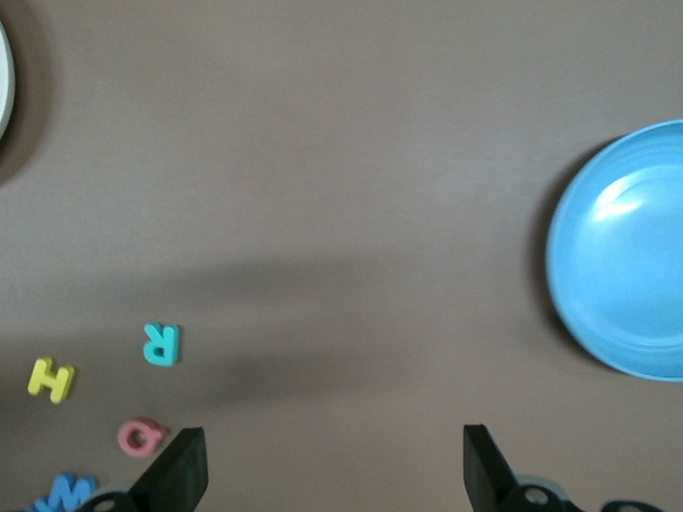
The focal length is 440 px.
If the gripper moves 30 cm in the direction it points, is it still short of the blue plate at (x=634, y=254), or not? no
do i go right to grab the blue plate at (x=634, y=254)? yes
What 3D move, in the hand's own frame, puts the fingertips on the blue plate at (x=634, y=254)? 22.8 cm to the right, then 5.3 cm up, then 18.8 cm forward
